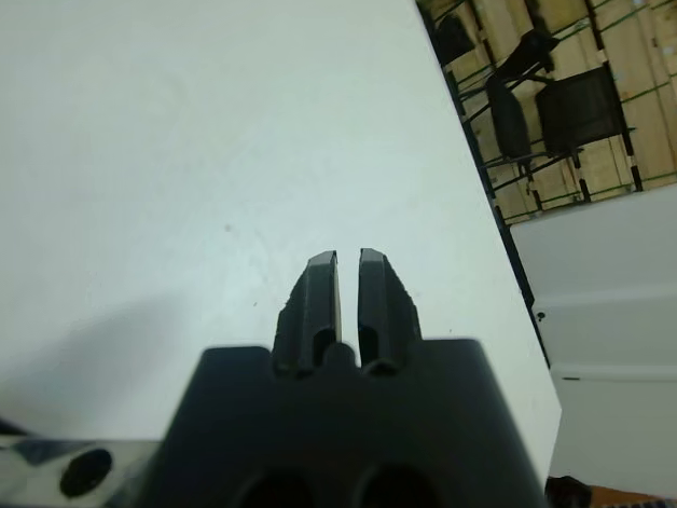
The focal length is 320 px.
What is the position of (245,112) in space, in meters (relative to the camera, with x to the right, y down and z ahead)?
(-0.063, -0.095, 0.224)

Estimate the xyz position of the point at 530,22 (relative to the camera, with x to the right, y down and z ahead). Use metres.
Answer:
(1.199, -1.445, 2.003)

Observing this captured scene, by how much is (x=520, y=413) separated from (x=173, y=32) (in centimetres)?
55.5

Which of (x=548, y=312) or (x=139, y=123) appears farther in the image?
(x=548, y=312)

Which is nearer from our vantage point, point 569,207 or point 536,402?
point 536,402

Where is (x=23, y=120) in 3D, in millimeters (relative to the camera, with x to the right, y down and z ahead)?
(-139, -59, 143)

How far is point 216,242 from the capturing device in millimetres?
190

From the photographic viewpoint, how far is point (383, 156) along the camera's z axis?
1.064 feet

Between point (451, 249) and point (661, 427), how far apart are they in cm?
253.6

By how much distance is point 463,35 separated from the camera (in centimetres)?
204.5

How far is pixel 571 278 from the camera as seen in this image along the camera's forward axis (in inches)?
87.47

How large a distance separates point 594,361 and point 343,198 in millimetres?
2767

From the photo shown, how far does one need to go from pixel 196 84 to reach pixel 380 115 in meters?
0.187

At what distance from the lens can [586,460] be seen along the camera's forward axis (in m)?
1.912

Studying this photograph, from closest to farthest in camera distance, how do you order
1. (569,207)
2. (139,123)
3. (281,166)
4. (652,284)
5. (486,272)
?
(139,123) < (281,166) < (486,272) < (652,284) < (569,207)

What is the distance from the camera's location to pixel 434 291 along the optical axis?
34.0cm

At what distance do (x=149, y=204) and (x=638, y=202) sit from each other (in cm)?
267.6

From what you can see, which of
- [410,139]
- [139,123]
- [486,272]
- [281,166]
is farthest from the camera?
[486,272]

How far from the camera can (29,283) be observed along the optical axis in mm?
133

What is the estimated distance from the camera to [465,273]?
39.6cm

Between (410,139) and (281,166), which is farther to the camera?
(410,139)

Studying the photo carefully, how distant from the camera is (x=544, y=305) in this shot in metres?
2.356

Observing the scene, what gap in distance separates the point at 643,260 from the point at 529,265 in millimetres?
655
